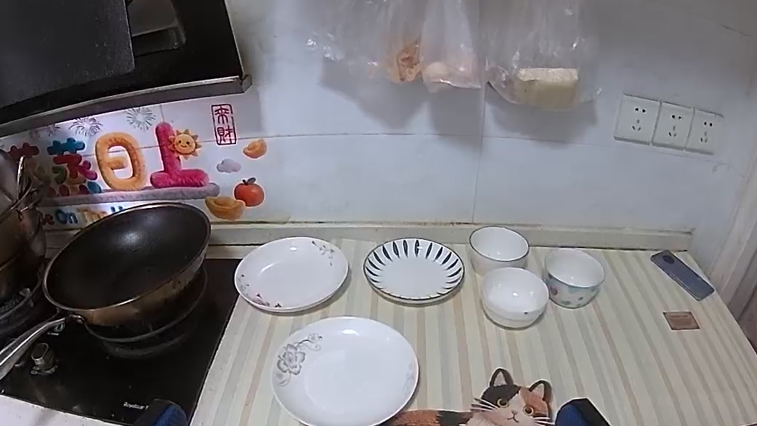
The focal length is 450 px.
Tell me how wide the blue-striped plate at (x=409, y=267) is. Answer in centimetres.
roughly 18.4cm
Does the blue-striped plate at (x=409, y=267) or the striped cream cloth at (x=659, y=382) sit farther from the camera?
the blue-striped plate
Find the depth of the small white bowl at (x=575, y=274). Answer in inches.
roughly 29.4in
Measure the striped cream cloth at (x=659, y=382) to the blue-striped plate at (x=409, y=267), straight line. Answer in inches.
roughly 19.6in
